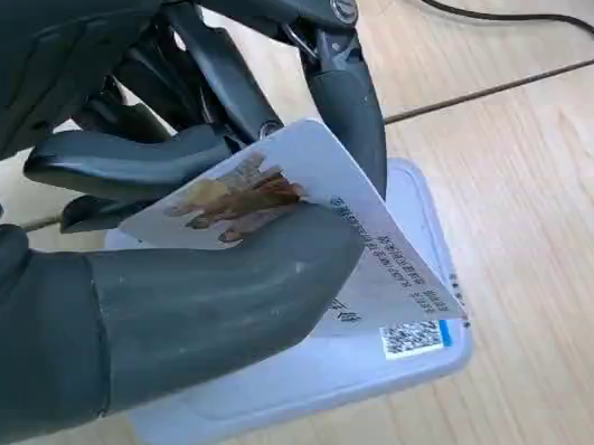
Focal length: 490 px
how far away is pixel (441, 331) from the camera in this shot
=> 193 millimetres
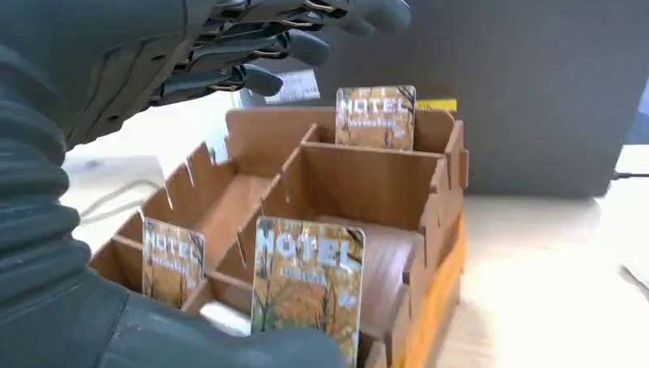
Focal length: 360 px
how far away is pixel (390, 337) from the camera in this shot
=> 126 millimetres
